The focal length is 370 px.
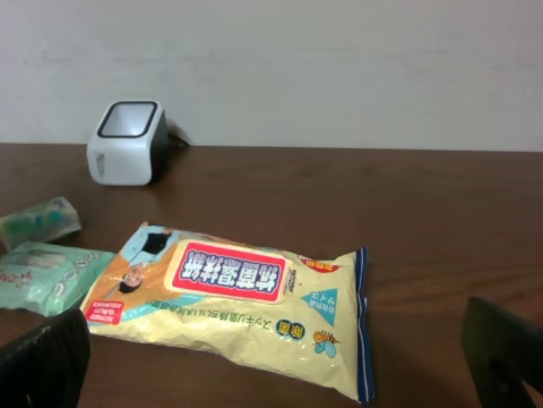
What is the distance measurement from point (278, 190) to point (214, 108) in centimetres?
19.8

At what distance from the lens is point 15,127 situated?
2.068 ft

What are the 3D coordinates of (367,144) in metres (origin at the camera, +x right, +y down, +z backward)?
(0.155, -0.097, -0.599)

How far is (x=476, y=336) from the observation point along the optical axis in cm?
9.1

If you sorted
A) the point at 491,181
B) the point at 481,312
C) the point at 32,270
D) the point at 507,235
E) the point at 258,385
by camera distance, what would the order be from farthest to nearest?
the point at 491,181 → the point at 507,235 → the point at 32,270 → the point at 258,385 → the point at 481,312

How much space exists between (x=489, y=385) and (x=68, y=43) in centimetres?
65.6

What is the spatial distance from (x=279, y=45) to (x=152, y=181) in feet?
0.881

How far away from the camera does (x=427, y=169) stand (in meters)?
0.536

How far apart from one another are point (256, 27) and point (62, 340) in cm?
52.2

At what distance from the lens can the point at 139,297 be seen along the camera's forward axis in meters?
0.269

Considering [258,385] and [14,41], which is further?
[14,41]

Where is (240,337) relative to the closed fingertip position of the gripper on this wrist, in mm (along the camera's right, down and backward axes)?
(-19, 55, -152)

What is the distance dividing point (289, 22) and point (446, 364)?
1.504 ft

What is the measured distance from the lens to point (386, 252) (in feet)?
1.243

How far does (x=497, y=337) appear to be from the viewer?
0.272ft

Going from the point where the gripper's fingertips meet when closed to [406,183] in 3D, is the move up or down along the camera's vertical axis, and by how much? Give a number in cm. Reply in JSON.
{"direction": "up", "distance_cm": 6.3}

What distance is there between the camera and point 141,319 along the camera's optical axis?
0.258 meters

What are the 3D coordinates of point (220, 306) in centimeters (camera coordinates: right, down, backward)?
(-3.7, 7.3, -26.1)

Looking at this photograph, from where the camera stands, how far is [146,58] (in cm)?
55.5

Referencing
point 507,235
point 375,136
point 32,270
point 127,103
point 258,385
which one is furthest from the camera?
point 375,136

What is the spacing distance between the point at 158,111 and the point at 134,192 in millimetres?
125

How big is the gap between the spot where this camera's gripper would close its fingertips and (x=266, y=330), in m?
0.159

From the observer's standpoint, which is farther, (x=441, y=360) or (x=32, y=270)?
(x=32, y=270)

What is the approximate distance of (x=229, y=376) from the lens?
262 millimetres

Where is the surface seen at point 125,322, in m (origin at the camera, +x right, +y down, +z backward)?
(-0.104, 0.084, -0.257)

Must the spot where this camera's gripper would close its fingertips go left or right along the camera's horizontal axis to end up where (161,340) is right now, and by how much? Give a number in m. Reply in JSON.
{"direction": "left", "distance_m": 0.075}

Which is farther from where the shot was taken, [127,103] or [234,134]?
[234,134]
